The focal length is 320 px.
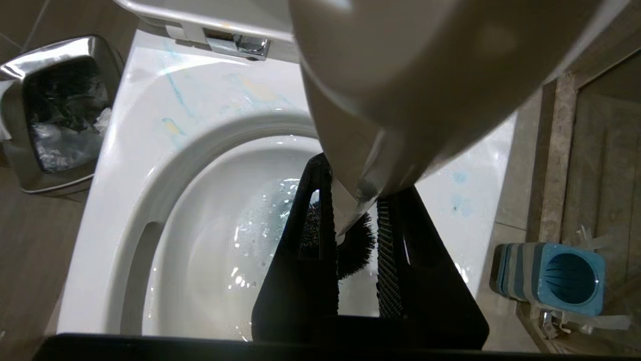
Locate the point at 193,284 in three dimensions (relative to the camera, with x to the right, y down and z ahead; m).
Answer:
(-0.163, 0.129, 0.404)

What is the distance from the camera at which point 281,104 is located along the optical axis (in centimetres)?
32.7

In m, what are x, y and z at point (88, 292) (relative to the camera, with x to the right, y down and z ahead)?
(-0.215, 0.101, 0.293)

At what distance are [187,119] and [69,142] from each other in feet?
1.016

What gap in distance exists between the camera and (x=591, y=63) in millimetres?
671

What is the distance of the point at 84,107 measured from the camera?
56.5cm

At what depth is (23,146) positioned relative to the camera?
17.69 inches

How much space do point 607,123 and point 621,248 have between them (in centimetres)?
28.1

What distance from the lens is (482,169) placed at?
31.5 centimetres

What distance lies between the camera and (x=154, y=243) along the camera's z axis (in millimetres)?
357

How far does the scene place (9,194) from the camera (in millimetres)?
548

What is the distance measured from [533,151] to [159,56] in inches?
30.93

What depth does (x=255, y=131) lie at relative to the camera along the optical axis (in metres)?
0.360

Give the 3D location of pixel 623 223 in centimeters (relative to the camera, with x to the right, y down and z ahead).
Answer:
(65.3, 8.9, 68.9)

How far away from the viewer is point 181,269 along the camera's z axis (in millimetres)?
390

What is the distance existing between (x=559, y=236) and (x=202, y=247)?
693 mm

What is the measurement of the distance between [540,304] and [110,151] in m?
0.659

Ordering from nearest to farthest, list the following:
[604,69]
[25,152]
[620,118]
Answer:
[25,152]
[604,69]
[620,118]

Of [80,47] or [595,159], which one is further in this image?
[595,159]

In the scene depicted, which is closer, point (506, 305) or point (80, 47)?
point (80, 47)

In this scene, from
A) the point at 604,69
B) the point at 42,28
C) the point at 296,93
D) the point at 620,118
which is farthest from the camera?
the point at 620,118

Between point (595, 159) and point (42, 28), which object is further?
point (595, 159)

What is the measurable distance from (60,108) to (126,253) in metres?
0.393
